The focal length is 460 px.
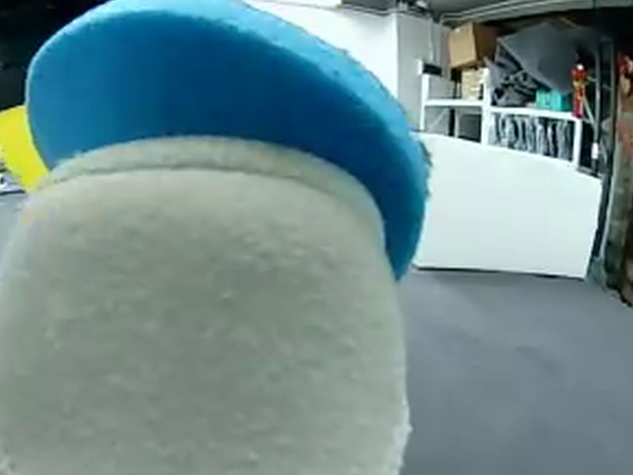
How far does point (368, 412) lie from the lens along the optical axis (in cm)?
5.8

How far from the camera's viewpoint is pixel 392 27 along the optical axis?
16.028 ft

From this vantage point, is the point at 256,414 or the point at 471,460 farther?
the point at 471,460

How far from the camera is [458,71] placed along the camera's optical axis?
15.842 ft

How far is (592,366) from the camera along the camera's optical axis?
307 mm

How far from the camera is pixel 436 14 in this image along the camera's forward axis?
4.886 meters

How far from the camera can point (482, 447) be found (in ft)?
0.632

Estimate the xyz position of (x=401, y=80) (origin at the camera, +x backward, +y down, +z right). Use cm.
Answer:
(-494.1, -177.8, 100.5)

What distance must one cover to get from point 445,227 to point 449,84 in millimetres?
5041

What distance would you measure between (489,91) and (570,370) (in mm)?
4073

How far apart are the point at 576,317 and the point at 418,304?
19.0cm

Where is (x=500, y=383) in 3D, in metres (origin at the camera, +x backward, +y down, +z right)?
(-0.257, 0.079, 0.116)

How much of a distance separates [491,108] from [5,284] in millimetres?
4298

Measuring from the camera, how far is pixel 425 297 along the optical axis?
1.293 ft

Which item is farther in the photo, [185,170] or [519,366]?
[519,366]

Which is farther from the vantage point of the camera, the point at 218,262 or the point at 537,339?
the point at 537,339

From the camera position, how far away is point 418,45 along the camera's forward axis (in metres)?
4.968

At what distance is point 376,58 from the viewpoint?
5.003 m

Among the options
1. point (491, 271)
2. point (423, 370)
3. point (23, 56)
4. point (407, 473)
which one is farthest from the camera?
point (491, 271)

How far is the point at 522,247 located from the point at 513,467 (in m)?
0.396

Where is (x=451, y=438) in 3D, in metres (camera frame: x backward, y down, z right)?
(-0.197, 0.088, 0.068)

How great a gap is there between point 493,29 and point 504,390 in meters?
5.041

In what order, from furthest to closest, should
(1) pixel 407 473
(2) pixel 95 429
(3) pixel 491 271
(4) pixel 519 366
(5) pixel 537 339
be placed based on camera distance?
(3) pixel 491 271, (5) pixel 537 339, (4) pixel 519 366, (1) pixel 407 473, (2) pixel 95 429
